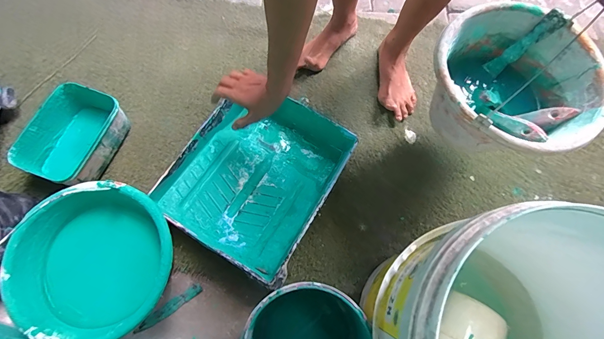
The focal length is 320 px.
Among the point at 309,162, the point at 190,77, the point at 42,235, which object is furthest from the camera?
the point at 190,77

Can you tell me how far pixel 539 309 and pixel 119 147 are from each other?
0.859 metres

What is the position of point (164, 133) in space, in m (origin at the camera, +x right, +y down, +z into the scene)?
(-0.313, -0.082, 0.719)

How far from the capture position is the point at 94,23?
0.821 metres

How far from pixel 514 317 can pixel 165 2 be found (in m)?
1.060

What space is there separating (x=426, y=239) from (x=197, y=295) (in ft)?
1.435

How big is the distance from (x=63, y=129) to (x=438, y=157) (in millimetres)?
834

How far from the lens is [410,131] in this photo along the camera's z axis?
74.1 centimetres

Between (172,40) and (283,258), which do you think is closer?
(283,258)

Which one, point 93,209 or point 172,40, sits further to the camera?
point 172,40

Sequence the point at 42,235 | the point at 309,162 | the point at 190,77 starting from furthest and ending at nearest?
the point at 190,77, the point at 309,162, the point at 42,235

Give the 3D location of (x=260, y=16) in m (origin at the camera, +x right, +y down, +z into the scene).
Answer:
(-0.114, -0.417, 0.857)

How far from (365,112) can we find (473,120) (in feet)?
1.071

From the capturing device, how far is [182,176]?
0.650 m

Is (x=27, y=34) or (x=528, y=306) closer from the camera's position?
(x=528, y=306)

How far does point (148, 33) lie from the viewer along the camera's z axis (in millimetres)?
822

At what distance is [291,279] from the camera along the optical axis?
2.020 feet

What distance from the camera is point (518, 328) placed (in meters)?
0.525

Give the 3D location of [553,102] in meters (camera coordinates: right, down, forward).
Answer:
(0.429, -0.114, 0.540)

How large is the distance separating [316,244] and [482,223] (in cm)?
38.3

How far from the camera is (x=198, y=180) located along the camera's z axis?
65.1 centimetres

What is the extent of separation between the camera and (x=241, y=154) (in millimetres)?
675

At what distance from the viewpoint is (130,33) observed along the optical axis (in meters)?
0.821
